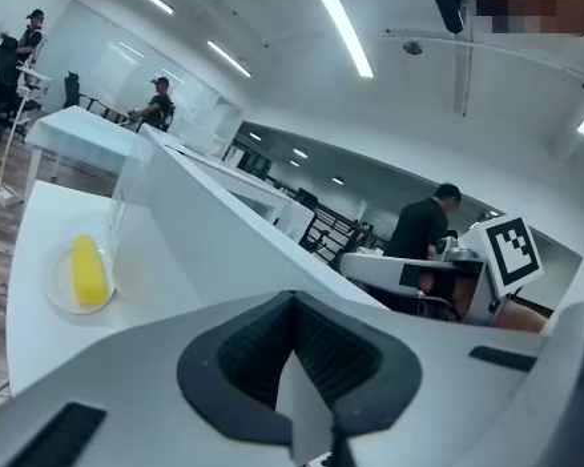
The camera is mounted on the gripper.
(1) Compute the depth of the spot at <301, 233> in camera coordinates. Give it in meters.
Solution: 0.592 meters from the camera.
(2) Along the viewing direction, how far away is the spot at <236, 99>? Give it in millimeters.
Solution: 4789 millimeters or so.
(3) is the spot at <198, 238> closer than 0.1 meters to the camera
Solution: Nope.
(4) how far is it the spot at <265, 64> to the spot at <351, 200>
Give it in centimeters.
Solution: Around 428.8 centimeters.
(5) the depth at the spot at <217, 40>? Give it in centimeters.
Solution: Around 335.5 centimeters.
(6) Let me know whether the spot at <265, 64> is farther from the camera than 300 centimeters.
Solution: Yep.
